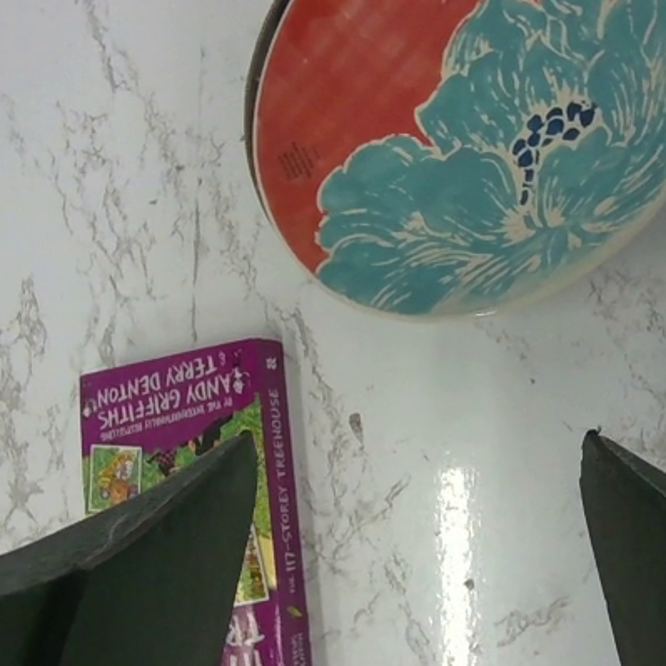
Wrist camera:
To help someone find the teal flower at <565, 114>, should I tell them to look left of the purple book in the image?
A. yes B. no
B. no
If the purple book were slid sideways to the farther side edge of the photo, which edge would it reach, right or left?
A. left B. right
B. right
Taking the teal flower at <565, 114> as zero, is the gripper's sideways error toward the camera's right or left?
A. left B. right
A. left
